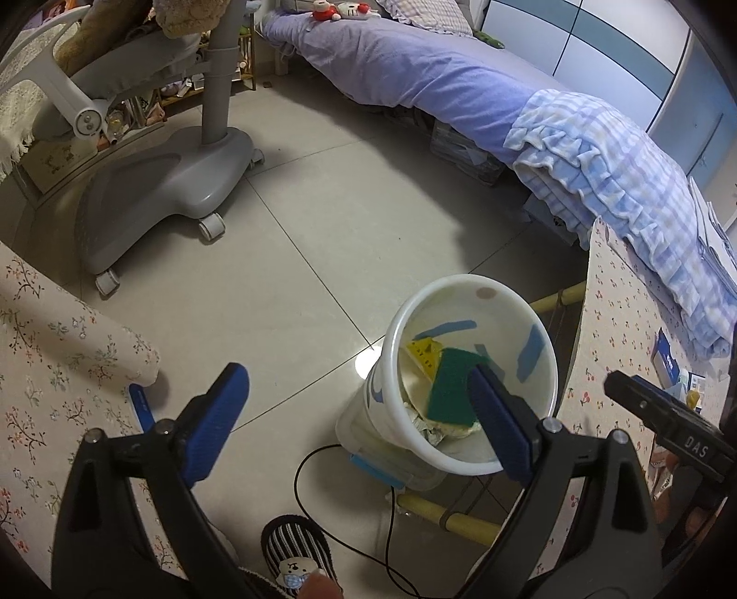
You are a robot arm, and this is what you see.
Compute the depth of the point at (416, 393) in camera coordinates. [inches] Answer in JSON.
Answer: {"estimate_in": 14.5}
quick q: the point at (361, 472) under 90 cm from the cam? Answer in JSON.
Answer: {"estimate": true}
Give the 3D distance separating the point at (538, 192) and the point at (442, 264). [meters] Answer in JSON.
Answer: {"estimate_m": 0.293}
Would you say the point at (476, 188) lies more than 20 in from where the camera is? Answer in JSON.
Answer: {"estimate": true}
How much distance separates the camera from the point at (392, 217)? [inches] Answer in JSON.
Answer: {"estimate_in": 28.1}
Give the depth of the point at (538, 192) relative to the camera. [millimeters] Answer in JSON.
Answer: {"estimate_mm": 515}
